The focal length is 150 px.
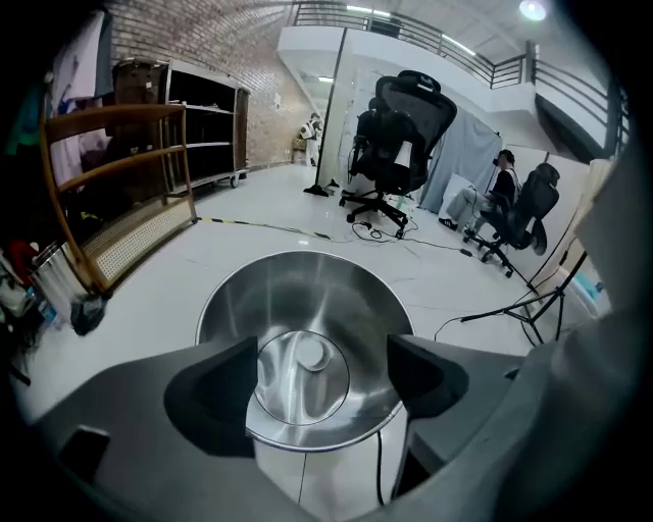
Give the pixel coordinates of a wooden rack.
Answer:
(122, 193)

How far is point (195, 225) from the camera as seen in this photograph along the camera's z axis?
73.0 cm

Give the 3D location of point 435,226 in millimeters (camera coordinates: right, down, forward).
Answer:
(1271, -397, 1569)

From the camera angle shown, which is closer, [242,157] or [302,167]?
[242,157]

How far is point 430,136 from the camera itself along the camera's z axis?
694 millimetres

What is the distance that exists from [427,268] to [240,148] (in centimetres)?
194.4

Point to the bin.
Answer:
[227,296]

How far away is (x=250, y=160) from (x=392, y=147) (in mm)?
2422

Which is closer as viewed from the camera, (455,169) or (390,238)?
(390,238)

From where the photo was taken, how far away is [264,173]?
2290mm

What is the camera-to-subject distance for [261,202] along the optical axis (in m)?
1.151

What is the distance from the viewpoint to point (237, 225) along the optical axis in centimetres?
80.1

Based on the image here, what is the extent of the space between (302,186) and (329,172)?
37.0 centimetres

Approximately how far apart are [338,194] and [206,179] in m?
1.368

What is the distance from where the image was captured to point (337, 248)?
789 mm

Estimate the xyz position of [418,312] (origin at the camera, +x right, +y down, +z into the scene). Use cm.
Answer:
(35.8, 20.3, 53.1)

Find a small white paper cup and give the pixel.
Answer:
(310, 354)

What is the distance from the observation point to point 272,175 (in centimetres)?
218.8

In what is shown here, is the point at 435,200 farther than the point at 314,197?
Yes

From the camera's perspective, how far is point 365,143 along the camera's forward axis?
0.911 metres
